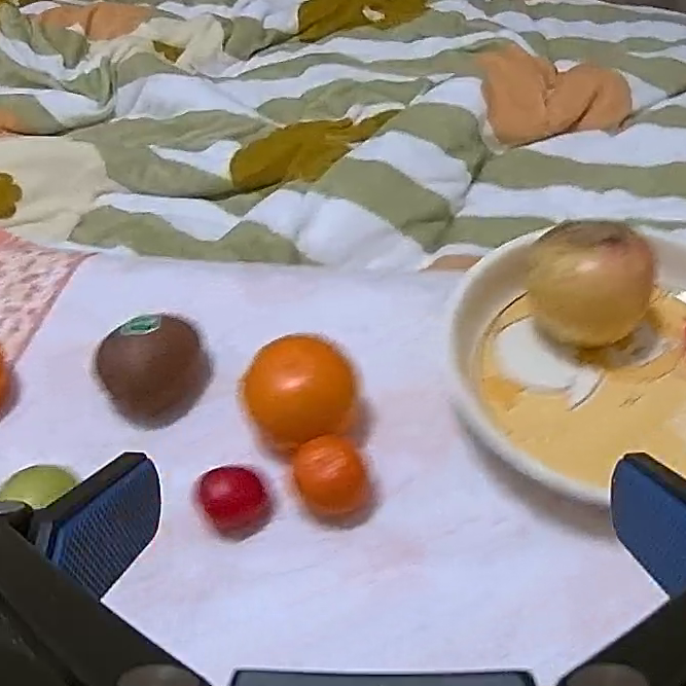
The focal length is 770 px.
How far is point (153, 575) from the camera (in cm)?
32.7
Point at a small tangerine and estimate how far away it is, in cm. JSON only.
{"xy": [329, 472], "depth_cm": 33.8}
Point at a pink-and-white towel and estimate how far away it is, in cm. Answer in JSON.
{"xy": [421, 575], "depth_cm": 32.6}
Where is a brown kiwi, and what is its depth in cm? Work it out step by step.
Position in the image: (150, 365)
Endpoints: (125, 322), (184, 414)
Size in pixels = sqrt((184 - 125)^2 + (414 - 322)^2) = 109 px
Real size ≈ 5.9 cm
Distance = focal length * real size / size in pixels = 770 * 5.9 / 109 = 41.7 cm
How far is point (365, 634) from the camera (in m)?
0.30
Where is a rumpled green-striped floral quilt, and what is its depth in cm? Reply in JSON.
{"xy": [265, 112], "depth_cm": 103.0}
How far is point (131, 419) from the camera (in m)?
0.40
